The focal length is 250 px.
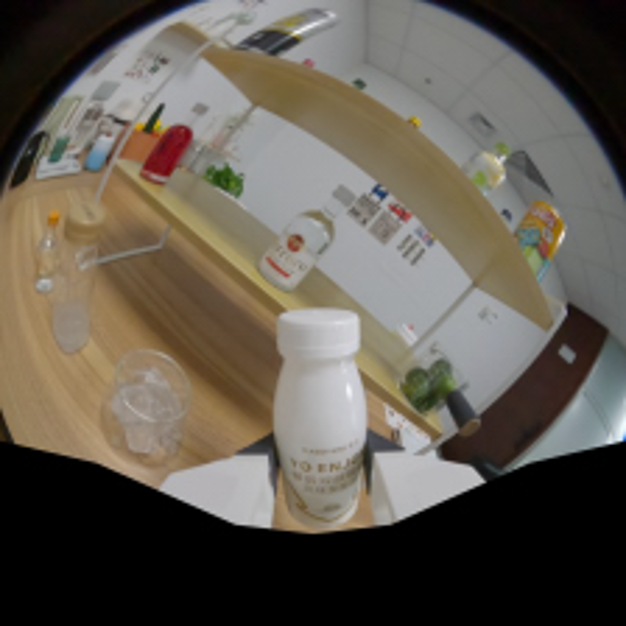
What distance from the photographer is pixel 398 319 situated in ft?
6.80

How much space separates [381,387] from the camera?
0.20 metres

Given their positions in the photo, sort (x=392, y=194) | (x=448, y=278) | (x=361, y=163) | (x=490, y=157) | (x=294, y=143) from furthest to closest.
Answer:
1. (x=448, y=278)
2. (x=294, y=143)
3. (x=392, y=194)
4. (x=361, y=163)
5. (x=490, y=157)

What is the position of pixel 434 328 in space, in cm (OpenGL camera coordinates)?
(20.0, -2.3, -36.8)

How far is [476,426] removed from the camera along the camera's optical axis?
14.2 cm

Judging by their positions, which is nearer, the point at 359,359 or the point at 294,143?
the point at 359,359

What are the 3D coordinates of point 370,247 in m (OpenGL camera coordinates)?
(0.466, 0.551, -1.905)

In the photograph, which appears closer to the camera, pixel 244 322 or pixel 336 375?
pixel 336 375

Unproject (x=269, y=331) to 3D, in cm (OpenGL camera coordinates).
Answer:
(-8.3, -3.1, -45.9)

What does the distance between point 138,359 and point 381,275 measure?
1981 mm

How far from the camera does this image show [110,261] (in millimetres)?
269

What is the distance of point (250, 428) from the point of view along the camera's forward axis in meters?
0.26

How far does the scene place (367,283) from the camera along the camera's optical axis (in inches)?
79.04

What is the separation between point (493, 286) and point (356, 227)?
5.743 feet

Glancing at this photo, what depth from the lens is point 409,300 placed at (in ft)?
6.57

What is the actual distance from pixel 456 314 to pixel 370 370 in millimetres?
2187

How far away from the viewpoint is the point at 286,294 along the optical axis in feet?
0.67

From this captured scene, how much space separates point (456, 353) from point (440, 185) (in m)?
2.39

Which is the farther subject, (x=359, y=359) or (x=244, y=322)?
(x=244, y=322)

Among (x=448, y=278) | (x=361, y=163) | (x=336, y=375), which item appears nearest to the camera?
(x=336, y=375)

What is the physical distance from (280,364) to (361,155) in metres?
0.34

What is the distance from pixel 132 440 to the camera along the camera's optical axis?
0.13 meters

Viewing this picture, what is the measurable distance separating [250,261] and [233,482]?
17.4 cm
